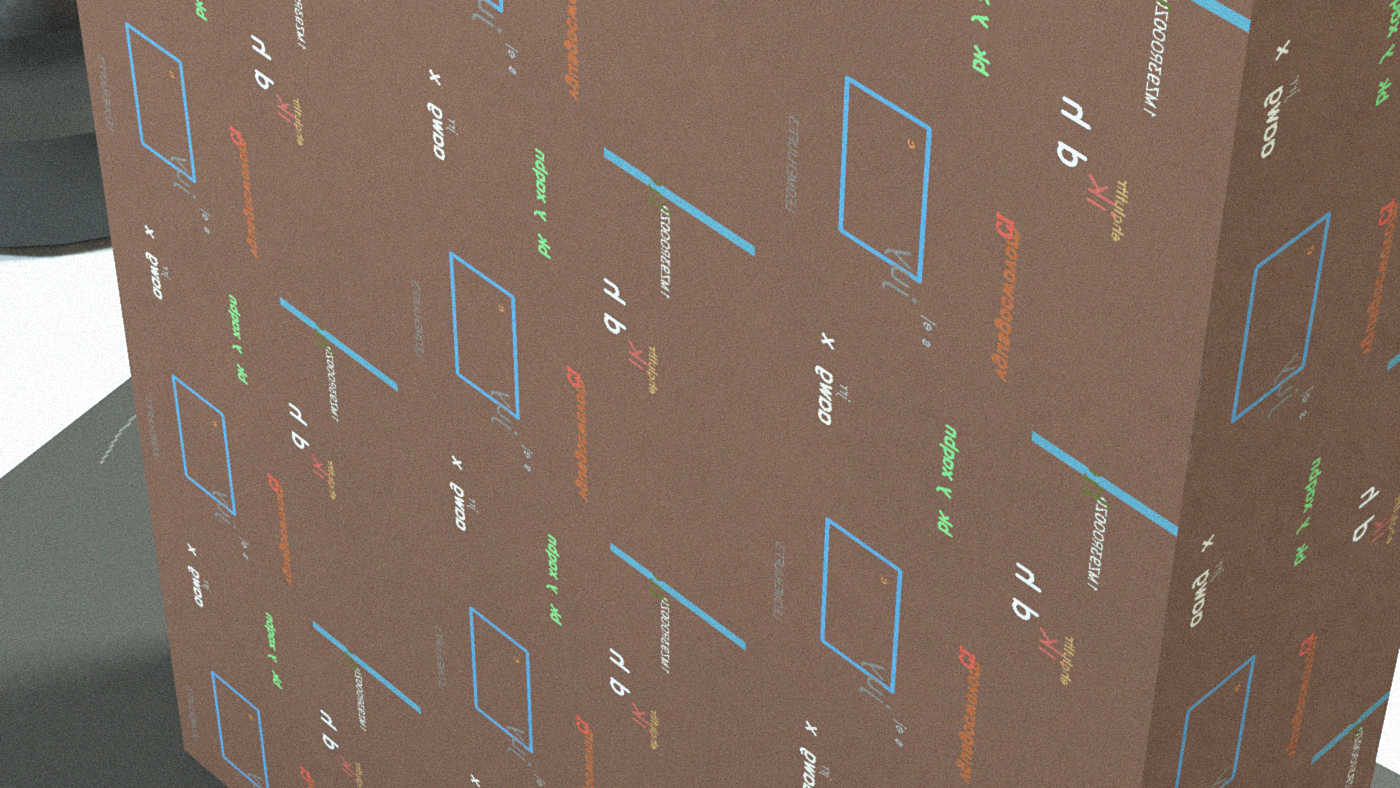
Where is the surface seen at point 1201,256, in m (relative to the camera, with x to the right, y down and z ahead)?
(0.050, -0.014, 0.352)

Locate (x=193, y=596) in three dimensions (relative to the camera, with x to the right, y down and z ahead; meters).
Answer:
(-0.083, 0.033, 0.579)

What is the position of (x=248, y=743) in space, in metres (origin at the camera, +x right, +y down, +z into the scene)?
(-0.075, 0.058, 0.593)

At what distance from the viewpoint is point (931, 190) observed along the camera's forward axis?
0.379 metres

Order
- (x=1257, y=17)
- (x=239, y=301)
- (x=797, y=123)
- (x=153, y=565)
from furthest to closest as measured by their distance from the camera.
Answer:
1. (x=153, y=565)
2. (x=239, y=301)
3. (x=797, y=123)
4. (x=1257, y=17)

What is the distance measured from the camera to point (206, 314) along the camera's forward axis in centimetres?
52.4

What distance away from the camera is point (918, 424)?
40.3 cm

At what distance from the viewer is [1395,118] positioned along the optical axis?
0.365 metres

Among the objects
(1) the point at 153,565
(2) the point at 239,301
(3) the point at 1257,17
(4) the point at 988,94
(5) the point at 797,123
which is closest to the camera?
(3) the point at 1257,17

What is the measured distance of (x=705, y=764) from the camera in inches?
18.91

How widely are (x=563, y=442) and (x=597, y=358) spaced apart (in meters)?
0.021

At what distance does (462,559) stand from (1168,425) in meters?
0.158

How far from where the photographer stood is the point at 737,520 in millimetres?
442

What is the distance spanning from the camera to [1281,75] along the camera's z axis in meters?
0.341

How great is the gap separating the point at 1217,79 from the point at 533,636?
18.8 cm

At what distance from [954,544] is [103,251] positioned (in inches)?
13.45

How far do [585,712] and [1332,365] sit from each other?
14.9 centimetres

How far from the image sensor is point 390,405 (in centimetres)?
49.5

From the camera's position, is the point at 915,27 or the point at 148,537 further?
the point at 148,537

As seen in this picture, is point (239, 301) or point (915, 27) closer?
point (915, 27)

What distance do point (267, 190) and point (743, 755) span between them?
0.335 ft

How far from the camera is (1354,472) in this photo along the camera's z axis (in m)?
0.405
